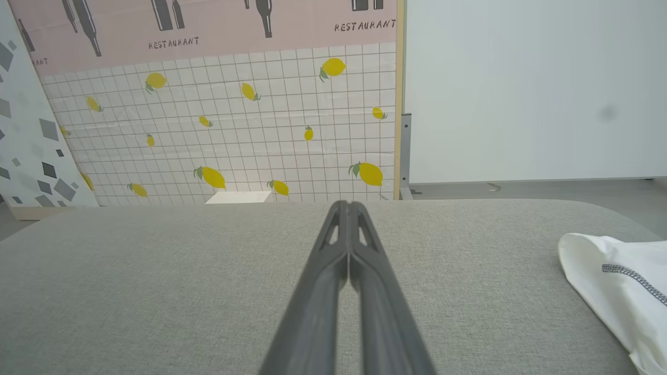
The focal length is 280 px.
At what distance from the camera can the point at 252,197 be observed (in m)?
1.027

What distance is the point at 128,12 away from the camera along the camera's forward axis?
0.835 meters

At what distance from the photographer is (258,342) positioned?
245 millimetres

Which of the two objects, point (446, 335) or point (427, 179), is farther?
point (427, 179)

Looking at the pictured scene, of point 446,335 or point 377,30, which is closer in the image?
point 446,335

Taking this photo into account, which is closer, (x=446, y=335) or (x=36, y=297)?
(x=446, y=335)

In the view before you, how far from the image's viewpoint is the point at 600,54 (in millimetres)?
862

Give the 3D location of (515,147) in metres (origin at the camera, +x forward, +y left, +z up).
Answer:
(1.037, -0.696, 0.152)

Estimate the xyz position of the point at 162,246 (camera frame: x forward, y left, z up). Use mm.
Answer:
(390, 239, -83)

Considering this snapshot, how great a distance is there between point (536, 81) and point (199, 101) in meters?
1.157

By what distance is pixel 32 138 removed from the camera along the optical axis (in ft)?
3.551

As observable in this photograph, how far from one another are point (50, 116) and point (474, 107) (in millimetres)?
1594

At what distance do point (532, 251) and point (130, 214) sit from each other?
2.090 ft

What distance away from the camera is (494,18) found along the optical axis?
34.04 inches

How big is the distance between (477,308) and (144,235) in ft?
1.493

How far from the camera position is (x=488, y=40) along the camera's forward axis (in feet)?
2.940

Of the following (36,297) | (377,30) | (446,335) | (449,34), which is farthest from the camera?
(449,34)

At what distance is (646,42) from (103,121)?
1905 mm

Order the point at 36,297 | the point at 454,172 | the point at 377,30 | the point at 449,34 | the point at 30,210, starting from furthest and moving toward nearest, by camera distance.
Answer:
the point at 30,210
the point at 454,172
the point at 449,34
the point at 377,30
the point at 36,297

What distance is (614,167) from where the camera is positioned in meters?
1.015

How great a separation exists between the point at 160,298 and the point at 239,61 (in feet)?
2.553

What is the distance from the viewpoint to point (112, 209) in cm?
54.6

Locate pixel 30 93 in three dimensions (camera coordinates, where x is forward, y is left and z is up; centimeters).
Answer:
(99.0, 113.4, 35.3)
